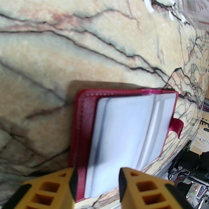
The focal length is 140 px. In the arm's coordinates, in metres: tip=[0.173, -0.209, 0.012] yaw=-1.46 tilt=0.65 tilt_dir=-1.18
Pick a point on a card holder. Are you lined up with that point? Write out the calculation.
Card holder: at (83, 118)
Going straight down, the gripper lands at: (90, 168)
Error right in the picture ≈ -0.004 m
Error up in the picture ≈ 0.040 m
Picture right, in the arm's axes = (cos(yaw), sin(yaw)) = (cos(-1.46), sin(-1.46)) = (0.111, -0.994)
Picture up, in the arm's axes = (-sin(yaw), cos(yaw)) = (0.994, 0.111)
Move = error right * picture right + error up * picture up = -0.004 * (0.111, -0.994) + 0.040 * (0.994, 0.111) = (0.039, 0.008) m
New position = tip + move = (0.173, -0.209) + (0.039, 0.008) = (0.212, -0.201) m
Distance to move = sqrt(0.039^2 + 0.008^2) = 0.040 m
Lined up (within 0.02 m)? 0.040 >= 0.02, so no
